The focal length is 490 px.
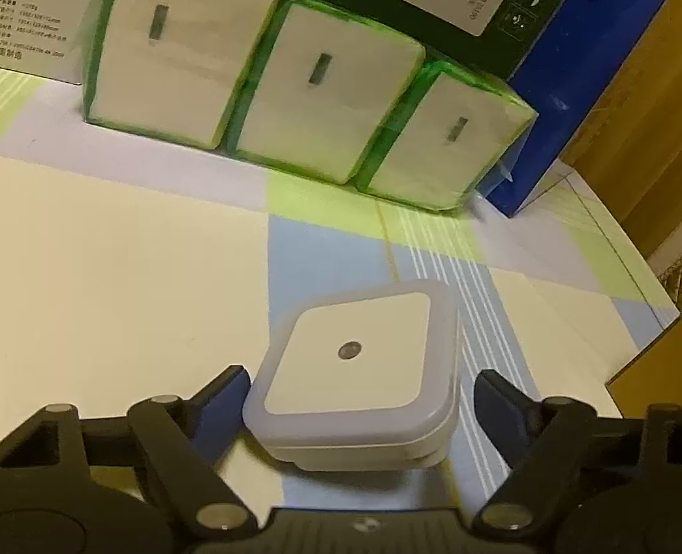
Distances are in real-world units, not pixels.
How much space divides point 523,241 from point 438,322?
0.240 metres

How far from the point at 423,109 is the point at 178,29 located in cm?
13.8

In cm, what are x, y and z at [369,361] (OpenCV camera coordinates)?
(0.8, 2.4, 13.9)

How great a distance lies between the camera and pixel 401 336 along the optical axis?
0.143 meters

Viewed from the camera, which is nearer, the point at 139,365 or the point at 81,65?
the point at 139,365

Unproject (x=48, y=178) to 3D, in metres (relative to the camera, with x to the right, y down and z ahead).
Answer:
(-0.132, -0.043, 0.188)

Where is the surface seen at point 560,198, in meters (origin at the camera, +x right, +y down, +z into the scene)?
(0.232, -0.083, 0.474)

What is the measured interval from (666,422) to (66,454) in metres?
0.113

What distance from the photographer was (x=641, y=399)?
0.806 ft

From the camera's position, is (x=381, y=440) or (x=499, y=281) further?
(x=499, y=281)

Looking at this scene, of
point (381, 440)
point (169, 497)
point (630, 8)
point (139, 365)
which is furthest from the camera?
point (630, 8)

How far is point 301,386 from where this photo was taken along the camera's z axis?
0.140 m

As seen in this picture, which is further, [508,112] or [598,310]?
[598,310]

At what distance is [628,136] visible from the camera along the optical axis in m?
0.613

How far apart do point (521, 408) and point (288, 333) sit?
83 mm

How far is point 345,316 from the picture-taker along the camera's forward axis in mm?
160

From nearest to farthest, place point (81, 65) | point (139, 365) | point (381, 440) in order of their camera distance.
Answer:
1. point (381, 440)
2. point (139, 365)
3. point (81, 65)

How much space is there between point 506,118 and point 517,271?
104 millimetres

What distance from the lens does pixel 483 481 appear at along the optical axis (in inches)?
7.27

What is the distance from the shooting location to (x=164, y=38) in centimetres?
20.1

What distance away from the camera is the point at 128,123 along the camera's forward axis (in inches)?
9.03

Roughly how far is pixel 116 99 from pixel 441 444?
21.6 centimetres

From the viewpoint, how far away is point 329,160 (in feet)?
0.899
